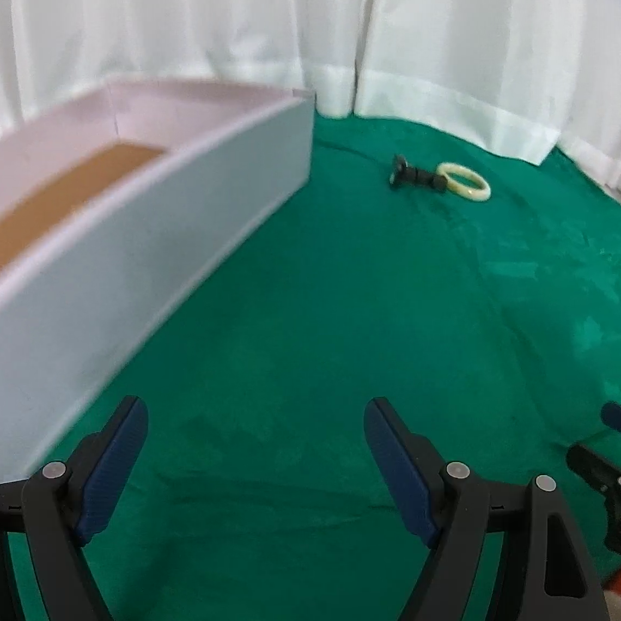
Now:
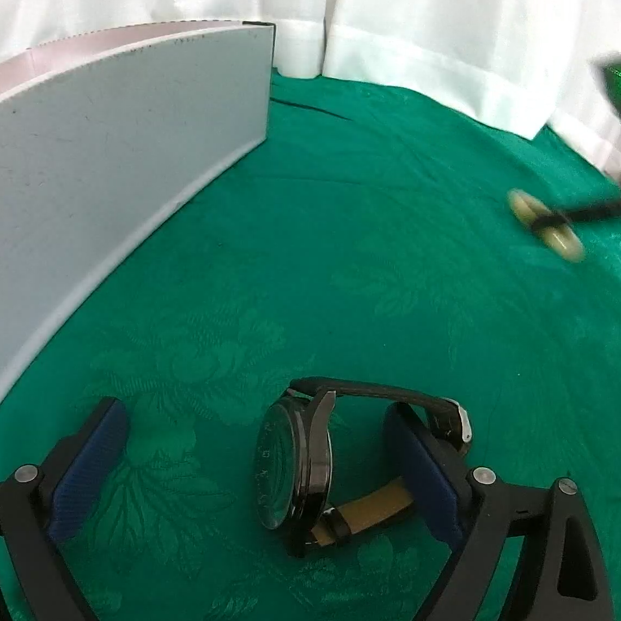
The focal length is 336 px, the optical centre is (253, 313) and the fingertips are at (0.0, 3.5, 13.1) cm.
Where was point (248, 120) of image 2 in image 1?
[295, 167]
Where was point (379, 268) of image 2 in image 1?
[383, 291]
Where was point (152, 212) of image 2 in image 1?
[217, 248]
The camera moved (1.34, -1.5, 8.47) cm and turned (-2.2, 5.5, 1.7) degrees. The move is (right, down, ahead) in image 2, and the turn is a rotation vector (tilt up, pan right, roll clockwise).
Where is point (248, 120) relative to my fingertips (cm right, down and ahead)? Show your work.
Same point in image 1: (295, 167)
Lens distortion: too large to triangulate
Estimated depth ≈ 20.0 cm
Right of the camera ≈ -0.3 cm
Down from the camera ≈ -13.1 cm
Offset = (right, down, depth) - fingertips = (-0.3, -13.1, 20.0) - (0.0, 3.5, 13.1) = (-0.3, -16.6, 6.9) cm
Is that point where the fingertips would close? no
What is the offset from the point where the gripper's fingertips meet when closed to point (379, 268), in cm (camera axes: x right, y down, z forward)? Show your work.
Same point in image 1: (383, 291)
Lens distortion: too large to triangulate
Estimated depth ≈ 15.3 cm
Right of the camera ≈ 6.1 cm
Down from the camera ≈ -2.2 cm
Offset = (right, down, depth) - fingertips = (6.1, -2.2, 15.3) - (0.0, 3.5, 13.1) = (6.1, -5.7, 2.2) cm
Is that point where the fingertips would close? no
